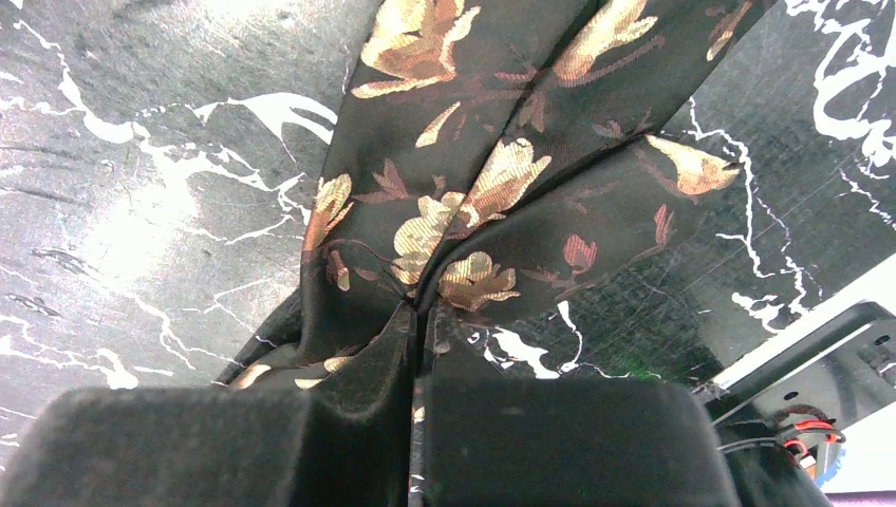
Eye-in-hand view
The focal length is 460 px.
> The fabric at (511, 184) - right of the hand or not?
yes
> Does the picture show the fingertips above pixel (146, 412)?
yes
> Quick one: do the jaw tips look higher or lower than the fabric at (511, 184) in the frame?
lower
